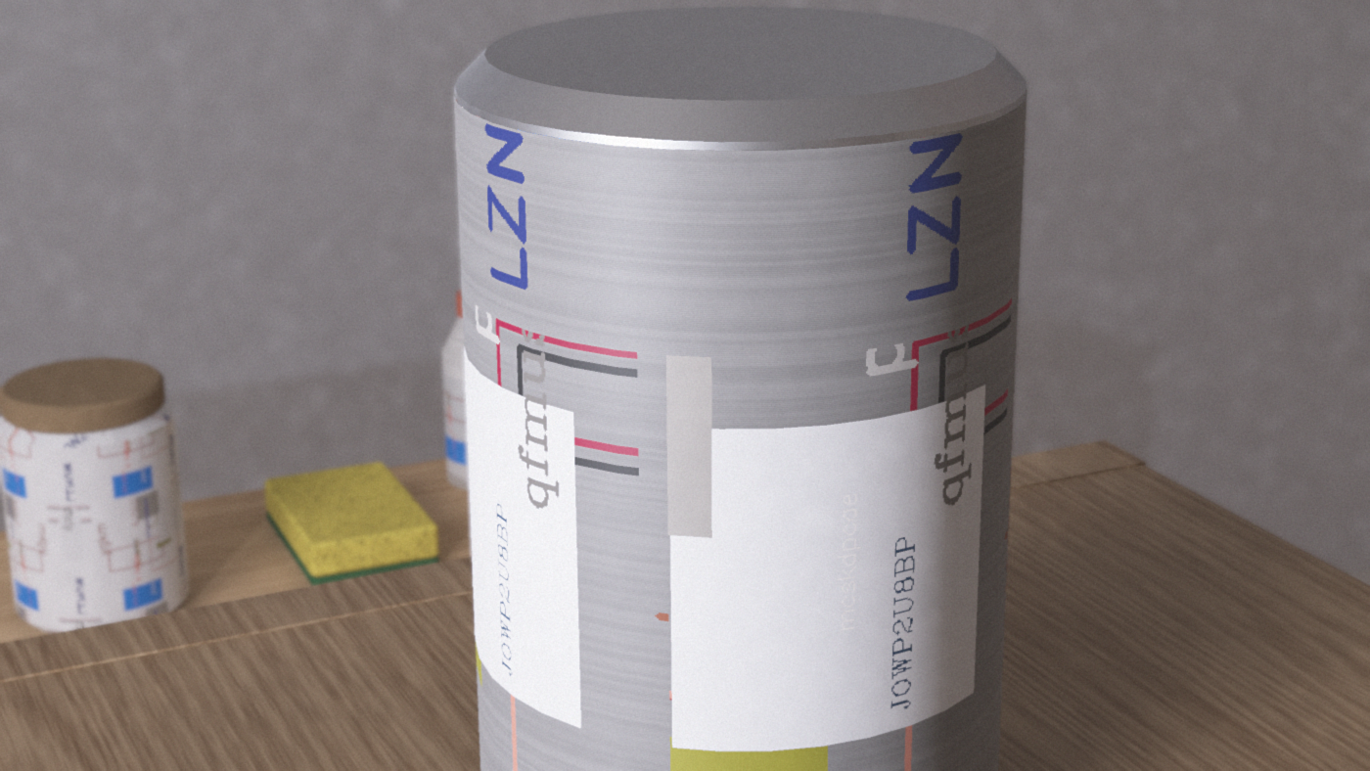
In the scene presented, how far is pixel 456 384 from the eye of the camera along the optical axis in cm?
134.3

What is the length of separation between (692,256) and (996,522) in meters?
0.061

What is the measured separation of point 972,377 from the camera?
283mm

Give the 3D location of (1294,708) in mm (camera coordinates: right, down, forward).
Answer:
(96, 51, 355)

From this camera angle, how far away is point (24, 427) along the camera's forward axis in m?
1.135

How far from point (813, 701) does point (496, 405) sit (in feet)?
0.179

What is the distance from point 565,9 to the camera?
2.600 metres

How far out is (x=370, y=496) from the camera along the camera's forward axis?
1.285m

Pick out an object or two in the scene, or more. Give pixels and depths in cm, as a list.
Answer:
- can [740, 388]: 26.9 cm

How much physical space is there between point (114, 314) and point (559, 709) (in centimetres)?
227.2

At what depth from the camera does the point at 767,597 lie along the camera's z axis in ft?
0.911

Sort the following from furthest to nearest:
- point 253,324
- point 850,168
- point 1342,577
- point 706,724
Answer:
point 253,324
point 1342,577
point 706,724
point 850,168

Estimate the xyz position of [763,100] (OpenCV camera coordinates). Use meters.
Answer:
(0.009, -0.033, 0.262)

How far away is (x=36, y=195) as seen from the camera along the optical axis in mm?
2405

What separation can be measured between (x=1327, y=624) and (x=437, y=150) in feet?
7.399

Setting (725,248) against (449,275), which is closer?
(725,248)

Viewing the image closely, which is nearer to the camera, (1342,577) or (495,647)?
(495,647)

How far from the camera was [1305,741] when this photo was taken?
1.132 feet
